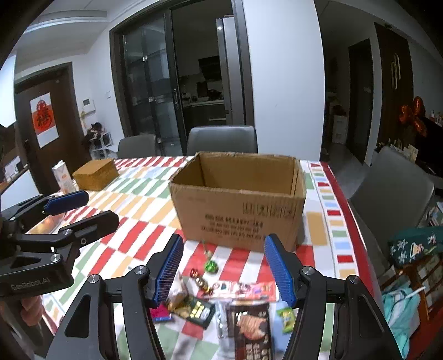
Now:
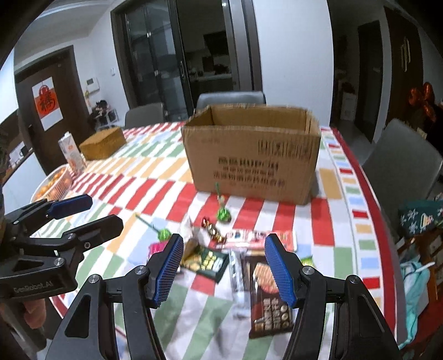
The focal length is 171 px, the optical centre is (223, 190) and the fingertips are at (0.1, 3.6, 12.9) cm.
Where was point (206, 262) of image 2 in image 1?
[195, 311]
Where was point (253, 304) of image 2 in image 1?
[237, 348]
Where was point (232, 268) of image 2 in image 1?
[218, 317]
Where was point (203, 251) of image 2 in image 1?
[192, 300]
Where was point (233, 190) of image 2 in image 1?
[220, 242]
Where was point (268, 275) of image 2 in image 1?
[251, 324]
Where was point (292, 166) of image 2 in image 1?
[276, 224]
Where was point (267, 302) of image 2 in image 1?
[249, 347]
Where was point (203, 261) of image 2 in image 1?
[192, 310]
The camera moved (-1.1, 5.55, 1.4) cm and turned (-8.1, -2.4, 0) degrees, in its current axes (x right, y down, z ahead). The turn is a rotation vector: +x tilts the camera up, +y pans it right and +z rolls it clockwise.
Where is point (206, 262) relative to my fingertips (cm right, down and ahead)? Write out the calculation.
In image 1: (195, 311)
Lens distortion: too large to triangulate
Depth ≈ 23.5 cm
Right of the camera ≈ -2.5 cm
Down from the camera ≈ 10.5 cm
Offset = (right, down, depth) - fingertips = (-2.5, 10.5, 23.5) - (0.1, 3.6, 12.9) = (-2.6, 6.9, 10.6) cm
Between the fingers? no
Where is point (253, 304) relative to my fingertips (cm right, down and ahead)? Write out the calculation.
In image 1: (237, 348)
Lens distortion: too large to triangulate
Depth ≈ 17.8 cm
Right of the camera ≈ 3.7 cm
Down from the camera ≈ 14.2 cm
Offset = (right, down, depth) - fingertips = (3.7, 14.2, 17.8) - (0.1, 3.6, 12.9) = (3.6, 10.6, 4.9) cm
Between the fingers? no
